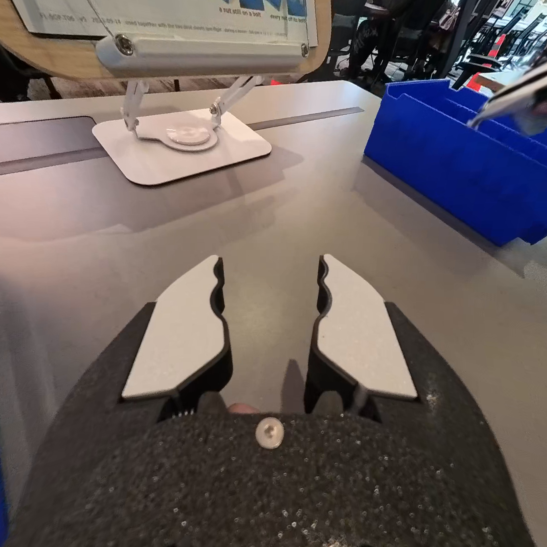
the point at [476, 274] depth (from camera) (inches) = 11
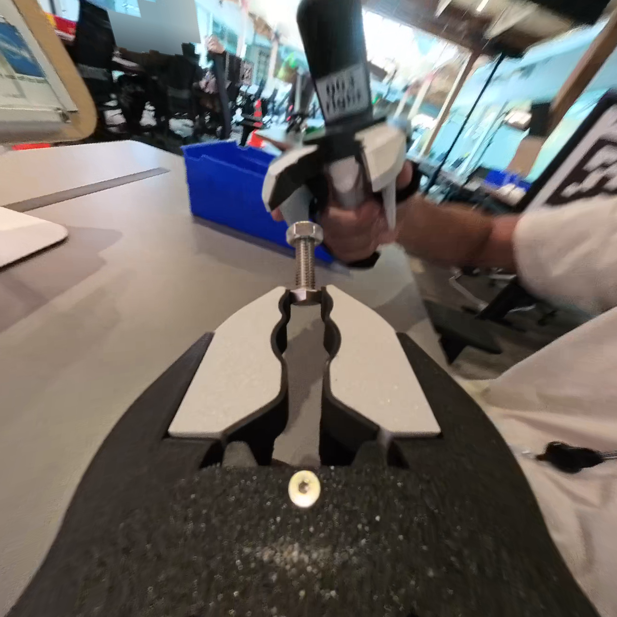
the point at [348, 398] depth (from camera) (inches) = 3
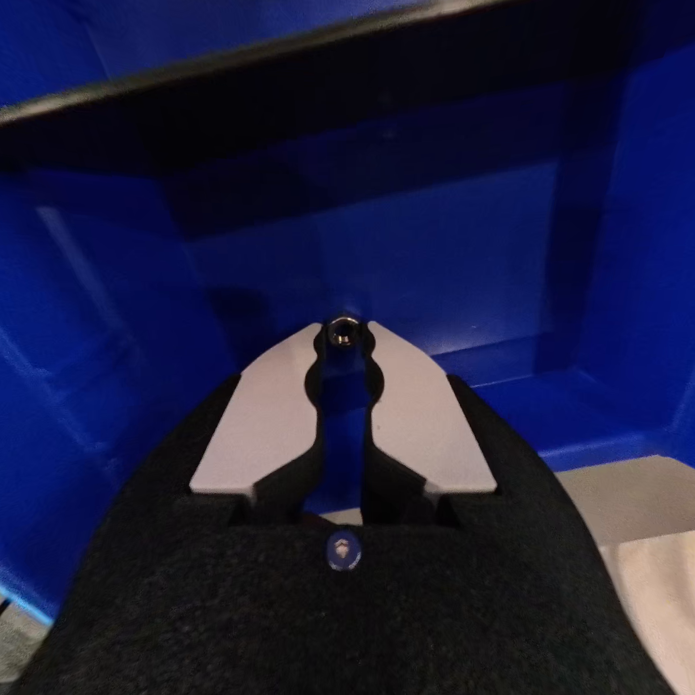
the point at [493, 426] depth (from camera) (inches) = 3
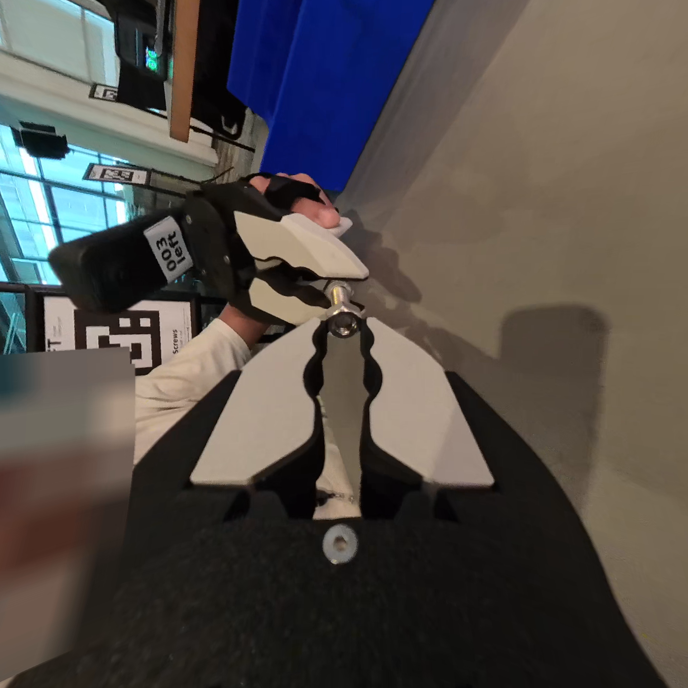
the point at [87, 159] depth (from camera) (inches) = 149
